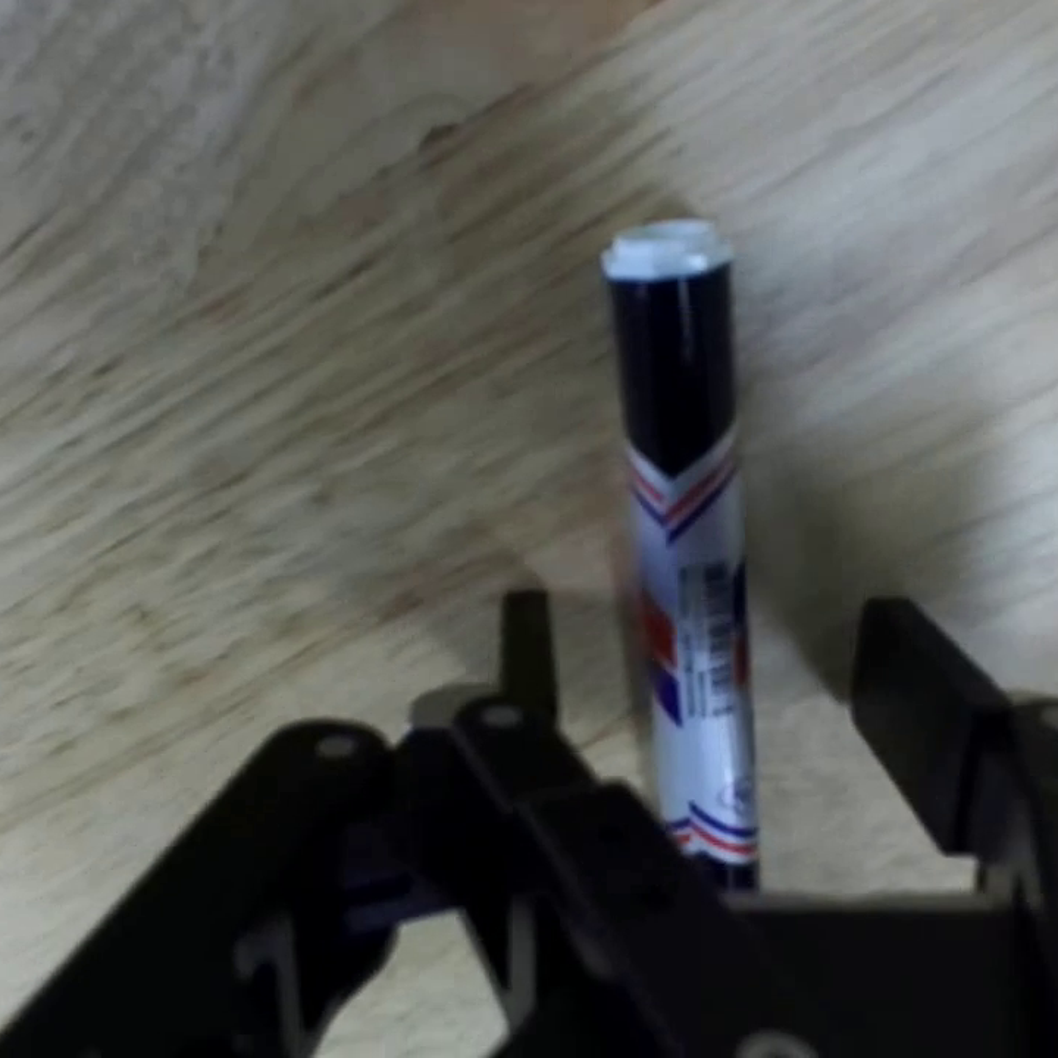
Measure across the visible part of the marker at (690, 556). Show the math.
Actual span ≈ 1.5 cm
Endpoints: (635, 562), (744, 552)
Span in the image = √((744 - 635)² + (562 - 552)²) = 109 px
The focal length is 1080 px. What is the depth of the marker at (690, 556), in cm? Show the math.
Distance from the camera = focal length × actual span / span in the image = 1080 × 1.5 / 109 = 14.9 cm
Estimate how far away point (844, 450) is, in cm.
15.6
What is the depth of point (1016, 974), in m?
0.088
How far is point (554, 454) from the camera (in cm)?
15.7
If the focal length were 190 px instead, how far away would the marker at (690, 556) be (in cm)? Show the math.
Distance from the camera = focal length × actual span / span in the image = 190 × 1.5 / 109 = 2.6 cm
